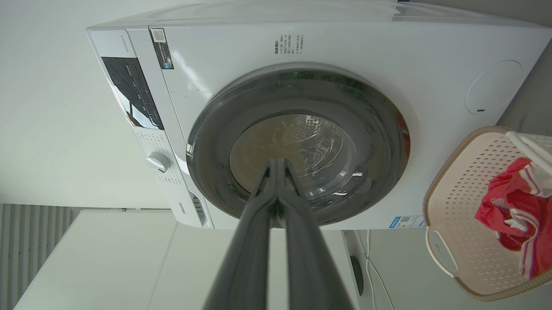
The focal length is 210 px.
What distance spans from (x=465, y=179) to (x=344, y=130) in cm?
30.9

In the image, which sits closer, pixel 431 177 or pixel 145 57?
pixel 145 57

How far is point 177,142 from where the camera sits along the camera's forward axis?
49.3cm

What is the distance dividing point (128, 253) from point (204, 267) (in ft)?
2.120

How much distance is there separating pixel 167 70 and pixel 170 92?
44mm

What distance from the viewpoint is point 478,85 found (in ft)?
1.305

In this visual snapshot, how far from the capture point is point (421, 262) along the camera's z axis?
2.508ft

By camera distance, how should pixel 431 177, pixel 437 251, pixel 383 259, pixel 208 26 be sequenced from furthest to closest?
pixel 383 259 > pixel 431 177 > pixel 437 251 > pixel 208 26

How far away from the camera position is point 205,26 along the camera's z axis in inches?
13.39

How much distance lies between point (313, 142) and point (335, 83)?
0.209 metres

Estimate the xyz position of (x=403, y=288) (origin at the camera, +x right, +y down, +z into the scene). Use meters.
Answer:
(0.547, 0.572, 0.877)

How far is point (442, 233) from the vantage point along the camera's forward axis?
497mm

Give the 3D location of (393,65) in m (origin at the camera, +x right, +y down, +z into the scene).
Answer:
(0.213, -0.156, 0.376)

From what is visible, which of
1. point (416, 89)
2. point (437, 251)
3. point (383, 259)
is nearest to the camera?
point (416, 89)

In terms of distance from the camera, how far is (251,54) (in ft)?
1.199

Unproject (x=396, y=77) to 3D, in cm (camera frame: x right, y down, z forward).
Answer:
(22.7, -13.9, 39.0)

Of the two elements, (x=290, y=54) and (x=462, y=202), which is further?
(x=462, y=202)

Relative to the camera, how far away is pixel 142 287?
1.356m

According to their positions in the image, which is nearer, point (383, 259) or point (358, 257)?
point (383, 259)

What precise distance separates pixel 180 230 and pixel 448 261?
1.690 meters

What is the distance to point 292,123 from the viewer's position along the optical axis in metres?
0.501

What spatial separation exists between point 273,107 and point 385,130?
21.9cm

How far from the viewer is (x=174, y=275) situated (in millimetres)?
1405
